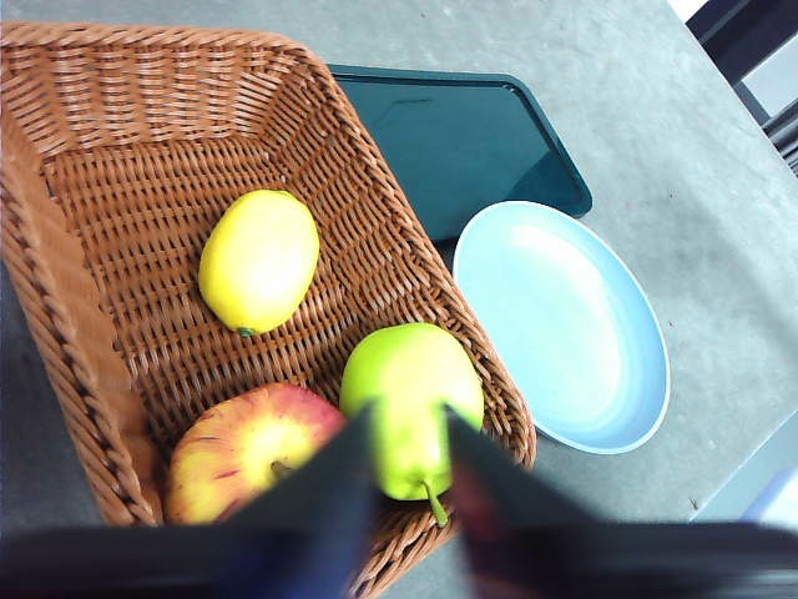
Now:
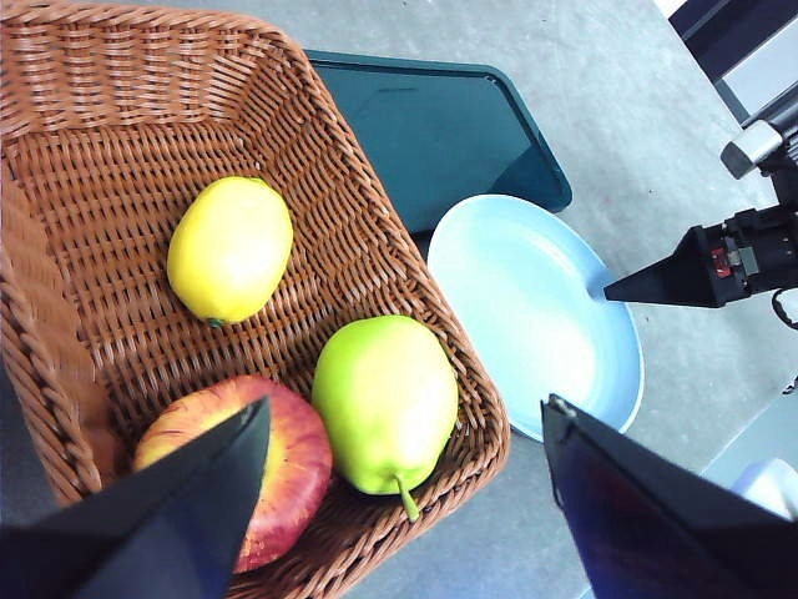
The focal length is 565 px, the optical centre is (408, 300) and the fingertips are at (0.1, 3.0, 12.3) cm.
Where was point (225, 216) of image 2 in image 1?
[253, 228]
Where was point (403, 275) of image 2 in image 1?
[426, 283]
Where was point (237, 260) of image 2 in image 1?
[266, 271]
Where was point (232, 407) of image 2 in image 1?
[265, 414]
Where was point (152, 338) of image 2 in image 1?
[185, 348]
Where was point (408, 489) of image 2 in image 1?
[436, 494]
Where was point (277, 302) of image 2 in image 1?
[304, 311]
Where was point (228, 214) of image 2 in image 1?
[257, 226]
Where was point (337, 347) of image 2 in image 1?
[363, 355]
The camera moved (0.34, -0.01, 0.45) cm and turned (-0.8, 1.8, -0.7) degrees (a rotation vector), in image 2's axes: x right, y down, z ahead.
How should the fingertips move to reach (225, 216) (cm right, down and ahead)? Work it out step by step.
Match in image 1: (253, 228)
Lens distortion: small
With the camera's turn undone = (253, 228) rotated by (0.8, -1.8, 0.7) degrees = (234, 217)
Disparity in x = 234 - 225 = 9 px, too small to triangulate
Depth ~ 26.5 cm
Right of the camera = (x - centre x) * depth / focal length = (225 - 408) * 26.5 / 565 = -8.6 cm
Down from the camera = (y - centre y) * depth / focal length = (216 - 300) * 26.5 / 565 = -3.9 cm
From the fingertips = (right, down, depth) - fingertips = (-8.6, -3.9, 26.5) - (0.1, 3.0, 12.3) = (-8.7, -6.9, 14.2) cm
Between the fingers? no
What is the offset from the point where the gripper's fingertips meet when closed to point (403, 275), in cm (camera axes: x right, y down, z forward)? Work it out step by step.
Match in image 1: (426, 283)
Lens distortion: small
With the camera's turn undone = (426, 283) rotated by (0.8, -1.8, 0.7) degrees = (409, 275)
Disparity in x = 409 - 403 = 6 px, too small to triangulate
Depth ~ 31.0 cm
Right of the camera = (x - centre x) * depth / focal length = (403 - 408) * 31.0 / 565 = -0.3 cm
Down from the camera = (y - centre y) * depth / focal length = (275 - 300) * 31.0 / 565 = -1.4 cm
From the fingertips = (right, down, depth) - fingertips = (-0.3, -1.4, 31.0) - (0.1, 3.0, 12.3) = (-0.4, -4.4, 18.7) cm
Between the fingers? no
